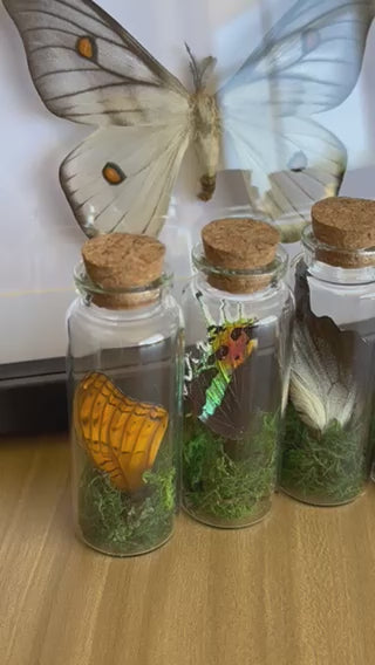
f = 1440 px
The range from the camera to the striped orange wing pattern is forty centimetres.
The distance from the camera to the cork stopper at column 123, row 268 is thirty-eight centimetres.
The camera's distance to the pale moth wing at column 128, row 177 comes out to forty-three centimetres.
